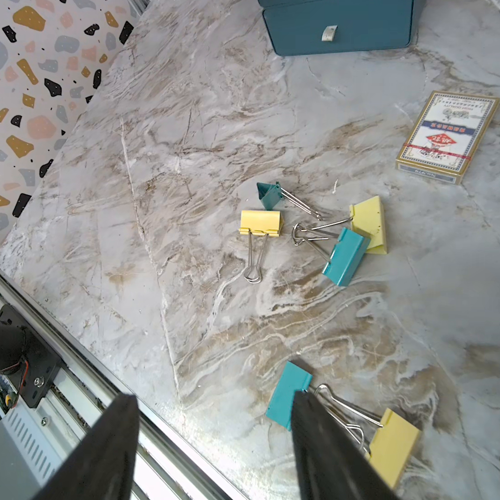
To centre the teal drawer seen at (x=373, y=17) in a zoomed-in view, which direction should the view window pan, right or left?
right
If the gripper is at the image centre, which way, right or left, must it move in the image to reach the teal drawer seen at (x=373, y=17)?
right
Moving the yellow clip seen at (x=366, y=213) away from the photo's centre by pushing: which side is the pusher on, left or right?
left
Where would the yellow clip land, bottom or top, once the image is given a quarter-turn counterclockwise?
top
